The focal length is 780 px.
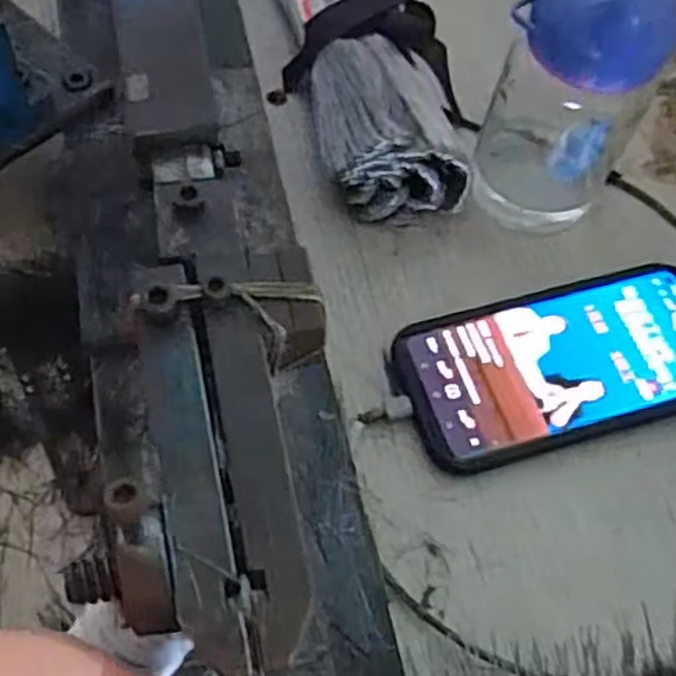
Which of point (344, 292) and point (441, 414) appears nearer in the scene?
point (441, 414)

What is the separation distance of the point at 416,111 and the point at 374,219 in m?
0.06

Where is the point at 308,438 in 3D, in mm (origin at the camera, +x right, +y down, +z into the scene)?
(-12, 41, 321)

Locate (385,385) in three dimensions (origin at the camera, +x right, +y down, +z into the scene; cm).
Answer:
(2.3, 2.3, 38.4)

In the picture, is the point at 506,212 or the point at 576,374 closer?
the point at 576,374

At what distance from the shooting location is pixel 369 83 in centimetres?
41.7

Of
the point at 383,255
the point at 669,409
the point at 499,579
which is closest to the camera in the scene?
the point at 499,579

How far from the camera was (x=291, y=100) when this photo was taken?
1.541ft

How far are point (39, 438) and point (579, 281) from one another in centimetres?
27.9

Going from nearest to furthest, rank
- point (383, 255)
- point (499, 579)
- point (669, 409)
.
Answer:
1. point (499, 579)
2. point (669, 409)
3. point (383, 255)

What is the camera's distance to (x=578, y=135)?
42.3 centimetres

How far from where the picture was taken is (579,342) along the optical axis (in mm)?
394

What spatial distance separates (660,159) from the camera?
46.5 cm

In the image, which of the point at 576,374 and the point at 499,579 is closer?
the point at 499,579

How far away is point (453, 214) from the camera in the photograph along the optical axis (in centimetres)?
42.8

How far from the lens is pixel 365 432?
1.217 feet

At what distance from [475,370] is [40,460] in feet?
0.69

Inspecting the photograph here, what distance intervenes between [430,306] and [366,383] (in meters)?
0.06

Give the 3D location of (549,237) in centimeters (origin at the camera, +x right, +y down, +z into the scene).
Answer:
(11.4, -5.4, 42.8)

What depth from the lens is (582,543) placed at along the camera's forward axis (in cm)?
35.5

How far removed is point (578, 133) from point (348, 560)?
0.856ft

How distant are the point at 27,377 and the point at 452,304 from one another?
216 mm

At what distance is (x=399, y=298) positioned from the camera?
0.41m
